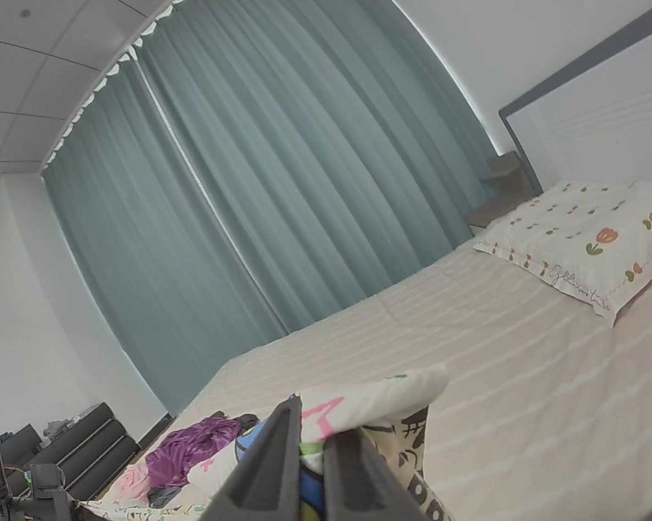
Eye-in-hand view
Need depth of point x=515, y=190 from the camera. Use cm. 131 cm
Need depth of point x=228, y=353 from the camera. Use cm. 201 cm
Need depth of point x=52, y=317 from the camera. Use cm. 176 cm
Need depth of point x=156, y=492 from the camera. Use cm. 57 cm
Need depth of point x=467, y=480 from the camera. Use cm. 32 cm
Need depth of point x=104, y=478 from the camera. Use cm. 147 cm
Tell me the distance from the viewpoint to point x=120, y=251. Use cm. 200 cm
